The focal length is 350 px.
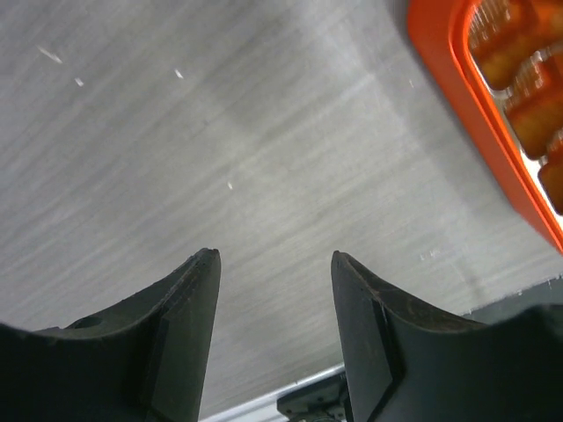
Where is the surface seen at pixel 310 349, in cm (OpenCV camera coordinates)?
(2.6, 12.8, 32.4)

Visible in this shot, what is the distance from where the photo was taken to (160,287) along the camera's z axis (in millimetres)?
98

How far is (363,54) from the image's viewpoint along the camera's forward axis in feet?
0.597

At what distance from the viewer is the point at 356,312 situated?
0.102 m

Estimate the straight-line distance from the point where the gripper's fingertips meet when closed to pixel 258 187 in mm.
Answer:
86

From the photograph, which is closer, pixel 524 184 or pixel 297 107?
pixel 524 184

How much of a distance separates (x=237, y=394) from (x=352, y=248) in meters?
0.224

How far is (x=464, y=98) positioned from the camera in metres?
0.166

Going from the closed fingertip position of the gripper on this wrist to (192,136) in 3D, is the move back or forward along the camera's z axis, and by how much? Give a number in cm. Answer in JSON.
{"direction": "forward", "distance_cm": 5.8}

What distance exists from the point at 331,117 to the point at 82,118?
5.71 inches

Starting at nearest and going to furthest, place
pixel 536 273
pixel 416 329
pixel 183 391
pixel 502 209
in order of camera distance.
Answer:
pixel 416 329 → pixel 183 391 → pixel 502 209 → pixel 536 273

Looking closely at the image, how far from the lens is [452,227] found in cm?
24.6

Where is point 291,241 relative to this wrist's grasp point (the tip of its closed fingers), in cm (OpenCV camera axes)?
(1.0, 0.2, 10.2)

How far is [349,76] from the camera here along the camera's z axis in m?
0.188

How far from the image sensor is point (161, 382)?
3.00 inches

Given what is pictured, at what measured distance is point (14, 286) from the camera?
274mm

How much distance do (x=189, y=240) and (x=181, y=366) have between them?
0.540 feet

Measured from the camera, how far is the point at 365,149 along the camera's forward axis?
21.3 cm

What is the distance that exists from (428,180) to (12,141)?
0.260 meters

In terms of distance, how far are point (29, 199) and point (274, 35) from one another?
0.192m

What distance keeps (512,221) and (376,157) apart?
117 millimetres

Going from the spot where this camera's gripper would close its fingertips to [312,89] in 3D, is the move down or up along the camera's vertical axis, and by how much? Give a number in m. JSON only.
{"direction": "up", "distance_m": 0.087}

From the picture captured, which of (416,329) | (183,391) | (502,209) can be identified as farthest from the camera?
(502,209)

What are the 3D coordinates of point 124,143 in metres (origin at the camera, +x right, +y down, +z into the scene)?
(-0.096, -0.042, 0.208)

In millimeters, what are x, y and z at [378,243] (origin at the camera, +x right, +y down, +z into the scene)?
(71, 23, 254)

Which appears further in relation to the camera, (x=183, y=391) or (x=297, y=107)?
(x=297, y=107)

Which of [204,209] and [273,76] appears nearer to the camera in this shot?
[273,76]
